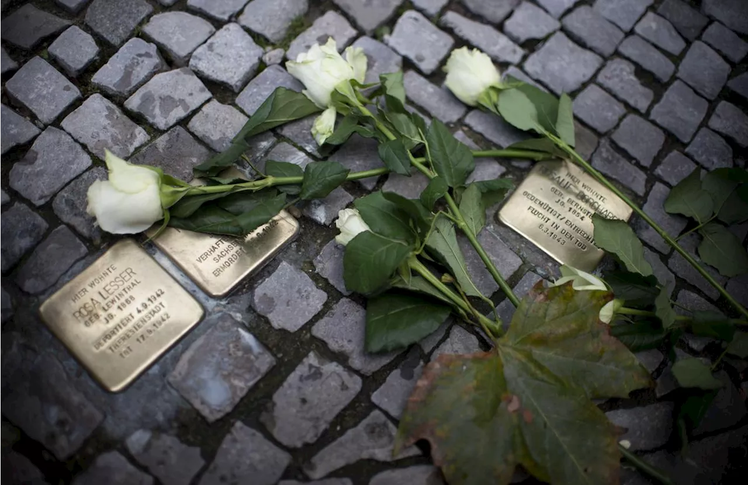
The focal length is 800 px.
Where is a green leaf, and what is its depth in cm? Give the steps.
Position in the image: (451, 253)
Endpoints: (436, 218), (472, 295)
Size in the image = √((472 − 436)² + (295 − 218)²) = 85 px
Physical size ≈ 6.3 cm
Depth = focal length × physical size ÷ size in the image = 800 × 6.3 ÷ 85 = 59.3 cm
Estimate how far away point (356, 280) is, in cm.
55.5
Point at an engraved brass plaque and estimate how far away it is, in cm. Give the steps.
Position in the image: (121, 314)
Endpoints: (61, 340), (184, 289)
Size in the image = √((184 − 61)² + (340 − 289)²) = 133 px
Physical size ≈ 9.4 cm
Depth = focal length × physical size ÷ size in the image = 800 × 9.4 ÷ 133 = 56.5 cm
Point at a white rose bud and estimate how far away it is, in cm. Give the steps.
Position in the image: (125, 197)
Endpoints: (124, 234), (126, 162)
Size in the image = √((126 − 124)² + (234 − 162)²) = 72 px
Physical size ≈ 4.9 cm
Depth = focal length × physical size ÷ size in the image = 800 × 4.9 ÷ 72 = 54.4 cm
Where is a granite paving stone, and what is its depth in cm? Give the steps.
Position in the image: (221, 367)
Endpoints: (191, 404), (248, 332)
Size in the image = √((248 − 191)² + (404 − 332)²) = 92 px
Physical size ≈ 6.5 cm
Depth = focal length × physical size ÷ size in the image = 800 × 6.5 ÷ 92 = 56.5 cm
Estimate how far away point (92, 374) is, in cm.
55.3
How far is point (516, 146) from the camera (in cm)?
66.6
